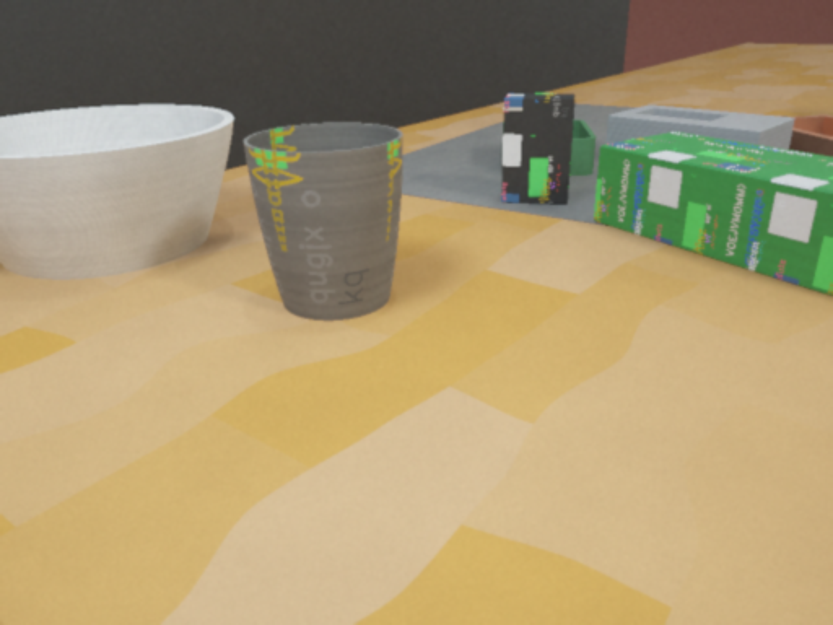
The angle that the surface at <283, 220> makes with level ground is 85 deg.
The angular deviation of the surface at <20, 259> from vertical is 22 deg.
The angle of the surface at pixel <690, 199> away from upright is 0 deg.
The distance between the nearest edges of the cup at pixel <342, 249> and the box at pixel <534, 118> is 12 cm.
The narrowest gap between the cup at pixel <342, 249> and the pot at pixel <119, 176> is 4 cm.
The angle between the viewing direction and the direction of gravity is 65 deg.
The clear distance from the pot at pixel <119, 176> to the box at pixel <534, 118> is 14 cm.
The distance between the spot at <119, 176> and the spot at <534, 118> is 20 cm.
